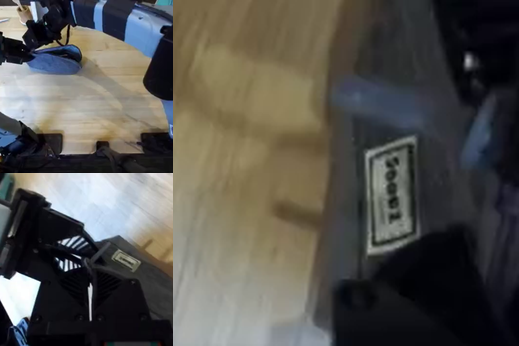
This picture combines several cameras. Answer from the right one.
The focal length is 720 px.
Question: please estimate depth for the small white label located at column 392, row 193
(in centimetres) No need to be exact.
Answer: 22 cm

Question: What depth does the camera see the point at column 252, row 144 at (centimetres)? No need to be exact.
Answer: 28 cm

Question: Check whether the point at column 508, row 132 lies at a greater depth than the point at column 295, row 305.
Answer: nope

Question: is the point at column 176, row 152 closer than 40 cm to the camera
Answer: yep

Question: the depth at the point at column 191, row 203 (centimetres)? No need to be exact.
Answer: 27 cm

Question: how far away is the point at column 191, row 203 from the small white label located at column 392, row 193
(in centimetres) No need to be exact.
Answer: 9 cm

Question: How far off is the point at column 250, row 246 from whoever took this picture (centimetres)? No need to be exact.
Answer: 27 cm

